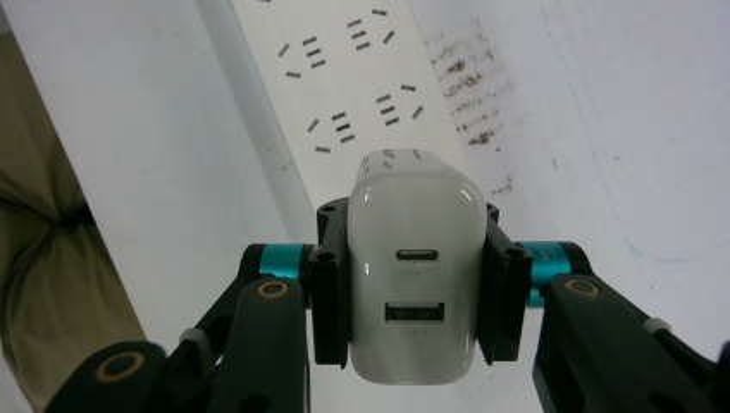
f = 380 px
The distance between the lens and the white USB charger at (x=415, y=284) is 8.6cm.
The camera is separated from the spot at pixel (x=128, y=73) by 22.4cm.
The image puts the spot at pixel (x=247, y=277) at a depth of 8.2cm.
The 3D distance between the spot at pixel (x=613, y=298) and the white USB charger at (x=415, y=284) comes to 3.8cm.
